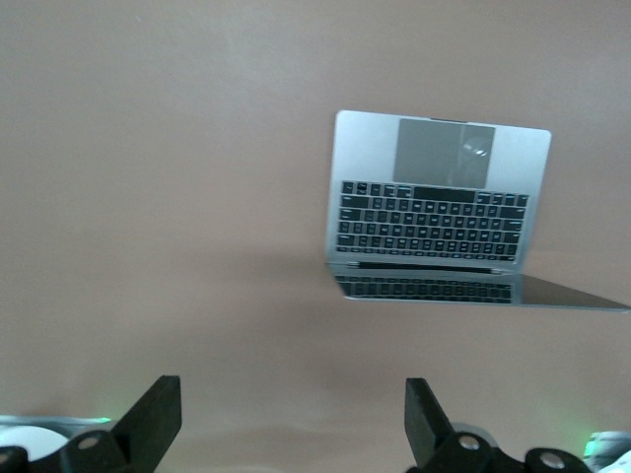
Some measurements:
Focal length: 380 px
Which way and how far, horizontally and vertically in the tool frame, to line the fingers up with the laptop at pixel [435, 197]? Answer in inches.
6.9 inches to the right; 3.5 inches up
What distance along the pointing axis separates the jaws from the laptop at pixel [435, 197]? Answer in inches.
Approximately 15.1 inches
